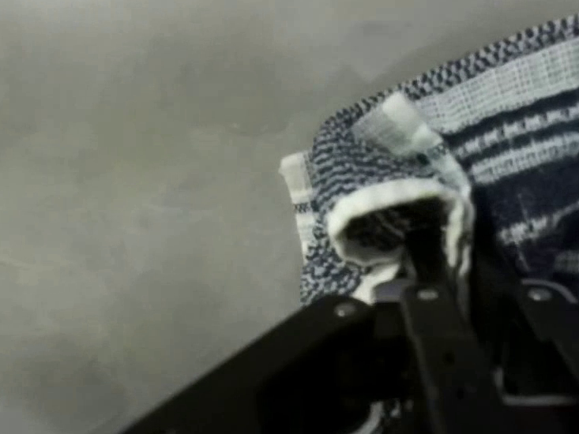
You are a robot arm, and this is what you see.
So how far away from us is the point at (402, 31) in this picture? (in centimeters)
19.5

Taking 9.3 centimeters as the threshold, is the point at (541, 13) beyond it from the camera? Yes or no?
Yes

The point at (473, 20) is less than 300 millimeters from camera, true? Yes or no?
Yes

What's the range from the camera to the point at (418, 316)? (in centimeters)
11.6

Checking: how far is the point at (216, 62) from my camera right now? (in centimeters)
20.7

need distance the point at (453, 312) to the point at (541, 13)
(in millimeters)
124

